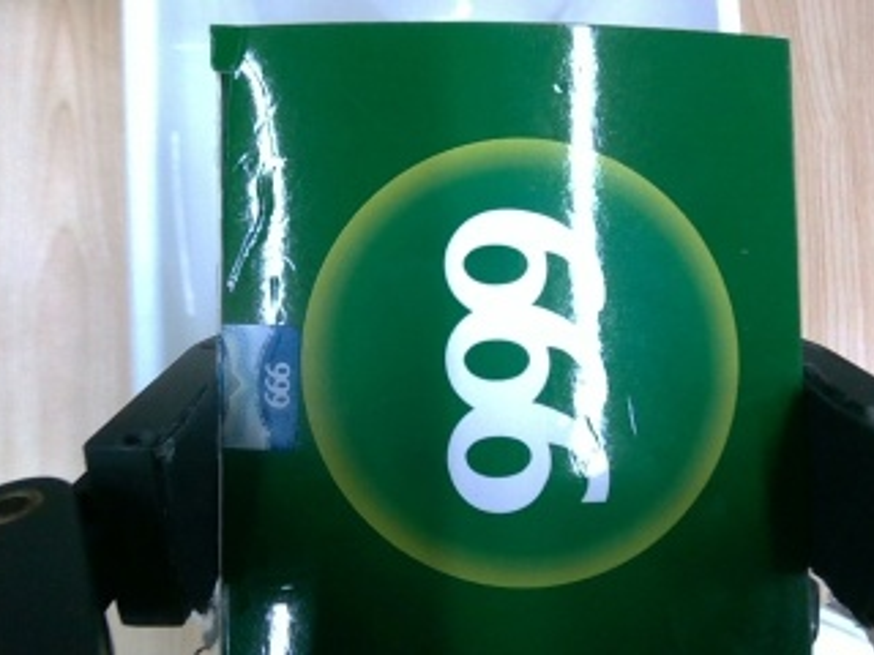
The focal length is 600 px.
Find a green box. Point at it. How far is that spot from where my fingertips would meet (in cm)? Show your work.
Where the fingertips would meet: at (499, 361), depth ≈ 11.2 cm
Green box: at (514, 484), depth ≈ 7.6 cm
Ahead = object depth - fingertip depth = 7.6 - 11.2 = -3.6 cm
Right of the fingertips ≈ -0.1 cm
Down from the fingertips ≈ 1.4 cm
Distance = √(ahead² + right² + down²) = √((-3.6)² + (-0.1)² + 1.4²) = 3.9 cm
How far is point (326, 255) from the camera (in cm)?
7.6
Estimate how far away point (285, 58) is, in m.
0.075
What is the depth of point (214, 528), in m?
0.076
